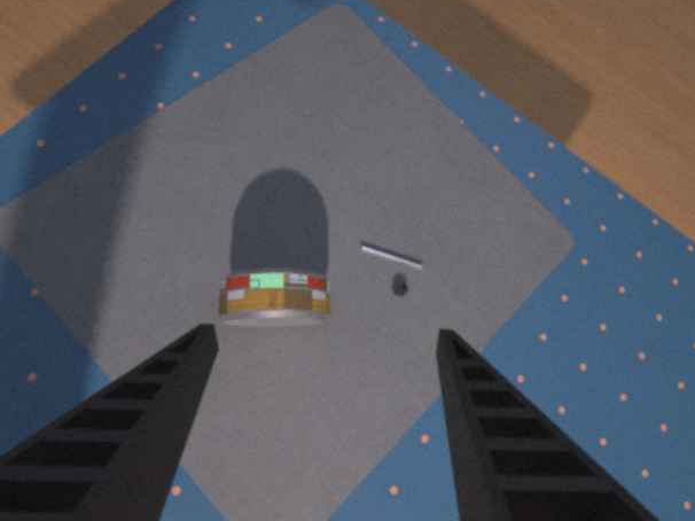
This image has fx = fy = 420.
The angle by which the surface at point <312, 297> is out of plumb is 50 degrees.
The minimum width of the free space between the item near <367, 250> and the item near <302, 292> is 6 cm.
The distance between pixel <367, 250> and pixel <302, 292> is 11 cm.
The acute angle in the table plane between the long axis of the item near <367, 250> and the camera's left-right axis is 17 degrees.
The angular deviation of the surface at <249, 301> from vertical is 67 degrees.
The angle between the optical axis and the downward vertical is 15 degrees.
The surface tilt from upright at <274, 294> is 89 degrees.
